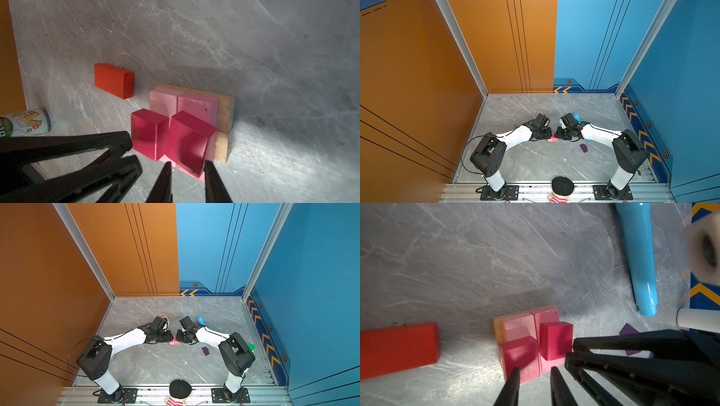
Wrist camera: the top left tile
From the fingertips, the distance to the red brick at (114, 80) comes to 0.133 meters.
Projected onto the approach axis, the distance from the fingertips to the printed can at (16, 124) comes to 0.180 meters.
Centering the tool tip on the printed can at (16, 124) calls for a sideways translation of 0.352 meters left.
